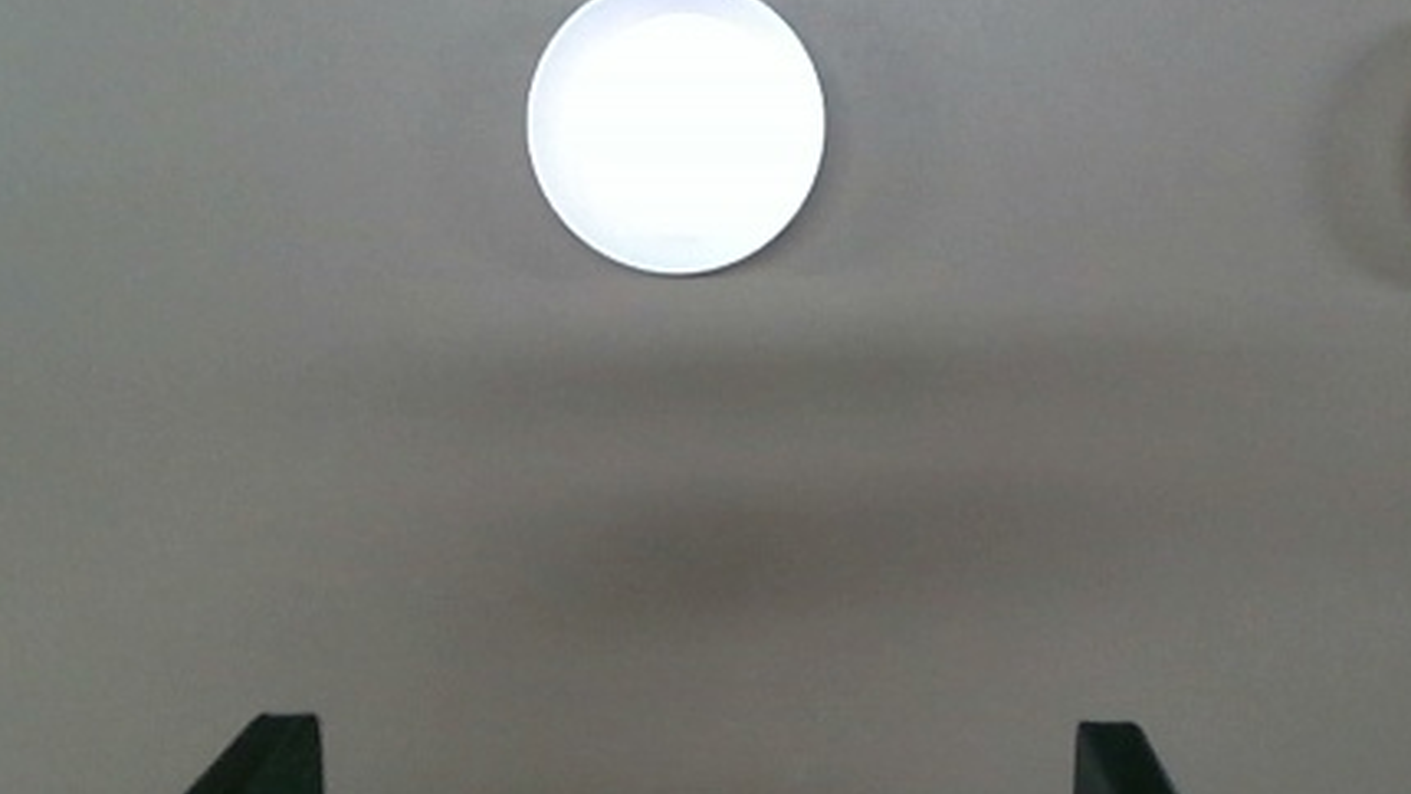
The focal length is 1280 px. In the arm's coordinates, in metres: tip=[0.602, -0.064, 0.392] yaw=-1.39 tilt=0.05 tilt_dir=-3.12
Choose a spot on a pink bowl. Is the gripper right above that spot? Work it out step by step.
Pink bowl: at (680, 119)
Going straight down, the gripper lands at: (769, 276)
Gap right in the image ≈ -0.037 m
Gap up in the image ≈ 0.070 m
Image right, in the arm's axes = (cos(yaw), sin(yaw)) = (cos(-1.39), sin(-1.39)) = (0.180, -0.984)
Image up, in the arm's axes = (-sin(yaw), cos(yaw)) = (0.984, 0.180)
Move = gap right · image right + gap up · image up = -0.037 · (0.180, -0.984) + 0.070 · (0.984, 0.180) = (0.062, 0.049) m
Goal = tip + move = (0.602, -0.064) + (0.062, 0.049) = (0.664, -0.015) m
Length of the move = √(0.062² + 0.049²) = 0.079 m
Lined up (within 0.02 m)? 0.079 ≥ 0.02, so no
